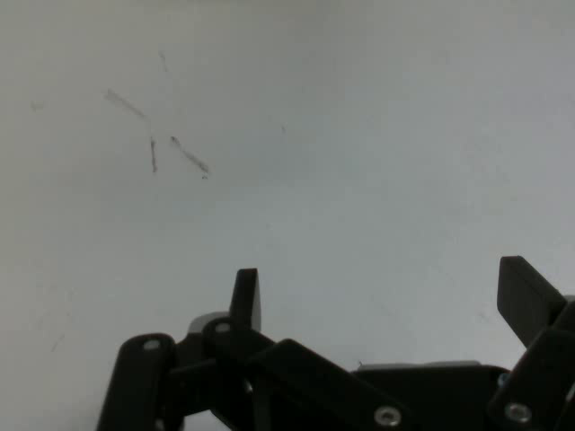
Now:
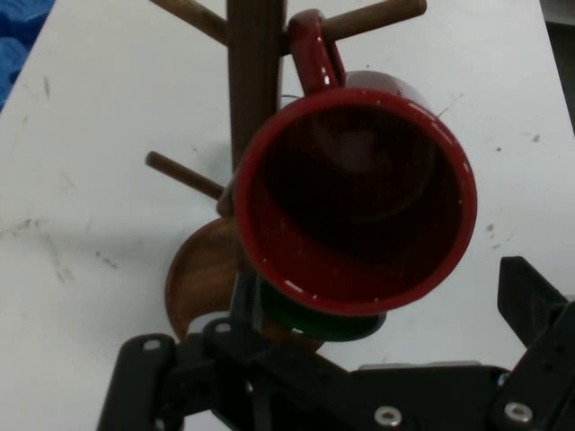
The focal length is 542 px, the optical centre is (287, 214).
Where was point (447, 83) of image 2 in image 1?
out of view
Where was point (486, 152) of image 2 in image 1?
out of view
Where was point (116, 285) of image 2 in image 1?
out of view
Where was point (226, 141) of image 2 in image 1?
out of view
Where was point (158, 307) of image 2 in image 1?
out of view
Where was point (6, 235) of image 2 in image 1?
out of view
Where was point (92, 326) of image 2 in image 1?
out of view
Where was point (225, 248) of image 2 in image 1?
out of view
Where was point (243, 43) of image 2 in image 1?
out of view
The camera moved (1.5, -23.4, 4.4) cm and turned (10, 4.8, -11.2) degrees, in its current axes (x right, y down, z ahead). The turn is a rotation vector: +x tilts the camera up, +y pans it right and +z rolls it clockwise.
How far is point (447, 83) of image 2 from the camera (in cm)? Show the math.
Same point in image 1: out of view, so can't triangulate
Depth by eye: about 60.9 cm
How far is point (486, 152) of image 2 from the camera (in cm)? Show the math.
Same point in image 1: out of view, so can't triangulate
Depth by eye: about 56.1 cm
